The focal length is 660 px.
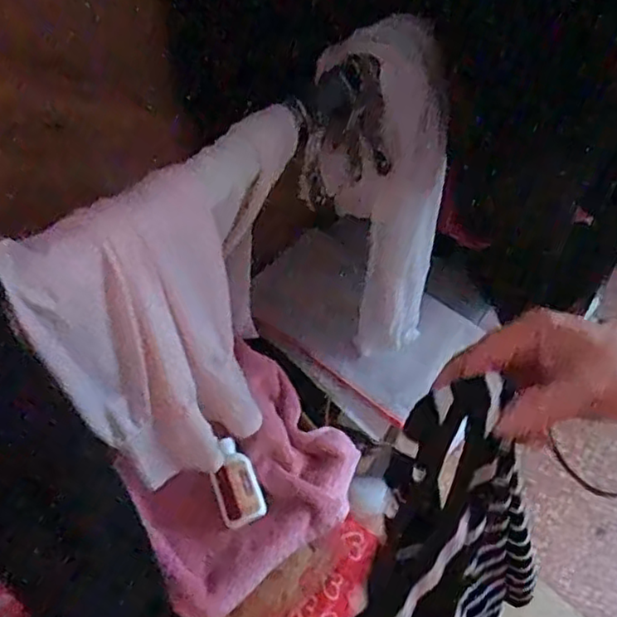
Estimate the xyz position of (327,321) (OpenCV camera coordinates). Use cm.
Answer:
(2.6, 1.7, 87.3)

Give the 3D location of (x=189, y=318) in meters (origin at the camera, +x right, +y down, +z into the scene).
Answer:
(-0.093, 0.007, 0.515)

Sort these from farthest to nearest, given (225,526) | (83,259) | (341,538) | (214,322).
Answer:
(341,538) → (225,526) → (214,322) → (83,259)

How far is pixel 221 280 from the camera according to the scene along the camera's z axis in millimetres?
524

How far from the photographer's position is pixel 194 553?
2.279 ft

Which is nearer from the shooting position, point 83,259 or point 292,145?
point 83,259

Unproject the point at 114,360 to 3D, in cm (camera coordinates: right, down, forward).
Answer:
(-14.5, 3.9, 49.0)

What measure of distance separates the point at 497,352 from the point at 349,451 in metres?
0.440

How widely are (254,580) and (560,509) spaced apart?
34.07 inches

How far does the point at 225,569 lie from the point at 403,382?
359 millimetres

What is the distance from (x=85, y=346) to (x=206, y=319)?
0.104 metres

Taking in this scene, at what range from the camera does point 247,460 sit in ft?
2.409

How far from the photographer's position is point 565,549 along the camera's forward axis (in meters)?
1.300

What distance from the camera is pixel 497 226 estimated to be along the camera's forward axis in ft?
2.819

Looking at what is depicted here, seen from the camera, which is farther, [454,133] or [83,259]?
[454,133]

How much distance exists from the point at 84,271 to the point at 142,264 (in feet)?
0.135

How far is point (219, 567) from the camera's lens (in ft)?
2.261

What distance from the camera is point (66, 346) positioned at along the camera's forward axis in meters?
0.450

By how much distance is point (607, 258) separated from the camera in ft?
2.808

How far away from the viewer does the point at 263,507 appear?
721 millimetres

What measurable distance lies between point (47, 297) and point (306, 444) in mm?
412

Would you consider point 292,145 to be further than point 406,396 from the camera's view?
No

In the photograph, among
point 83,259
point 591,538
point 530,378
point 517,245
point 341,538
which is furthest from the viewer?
point 591,538
